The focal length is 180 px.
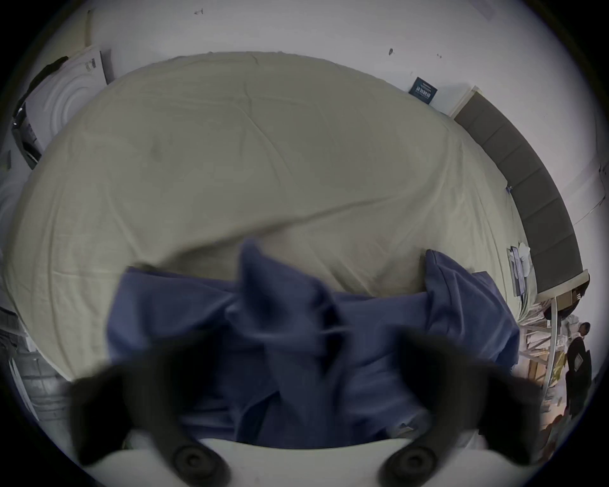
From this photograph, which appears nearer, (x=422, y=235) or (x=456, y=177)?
(x=422, y=235)

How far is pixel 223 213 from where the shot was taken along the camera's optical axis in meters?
0.14

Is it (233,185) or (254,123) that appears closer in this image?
(233,185)

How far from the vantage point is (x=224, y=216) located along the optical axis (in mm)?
145

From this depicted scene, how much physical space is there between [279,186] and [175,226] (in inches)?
4.08

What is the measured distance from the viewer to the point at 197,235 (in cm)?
13.3

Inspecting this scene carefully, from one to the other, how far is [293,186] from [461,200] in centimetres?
34.9

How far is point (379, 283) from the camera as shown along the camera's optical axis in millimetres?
156

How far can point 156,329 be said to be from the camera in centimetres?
8.6

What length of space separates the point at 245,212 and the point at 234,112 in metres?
0.18

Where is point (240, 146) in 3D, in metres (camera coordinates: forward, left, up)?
(0.180, 0.073, 0.112)

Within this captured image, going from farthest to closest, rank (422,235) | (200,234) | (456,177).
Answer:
(456,177), (422,235), (200,234)

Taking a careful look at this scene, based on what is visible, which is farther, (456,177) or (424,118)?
(424,118)

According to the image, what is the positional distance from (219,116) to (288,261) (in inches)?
8.96

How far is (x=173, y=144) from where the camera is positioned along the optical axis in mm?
162

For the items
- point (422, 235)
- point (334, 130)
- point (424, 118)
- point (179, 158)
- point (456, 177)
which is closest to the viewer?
point (179, 158)

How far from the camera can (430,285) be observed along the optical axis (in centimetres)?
13.6

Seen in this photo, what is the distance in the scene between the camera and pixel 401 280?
0.16 m

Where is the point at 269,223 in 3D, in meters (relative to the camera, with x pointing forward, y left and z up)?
(0.152, 0.030, 0.018)

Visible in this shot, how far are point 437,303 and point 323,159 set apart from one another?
19.3 centimetres

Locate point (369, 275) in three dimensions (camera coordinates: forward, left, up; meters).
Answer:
(0.156, -0.059, -0.028)

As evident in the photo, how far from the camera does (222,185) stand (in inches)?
6.14

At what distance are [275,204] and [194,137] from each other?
5.79 inches
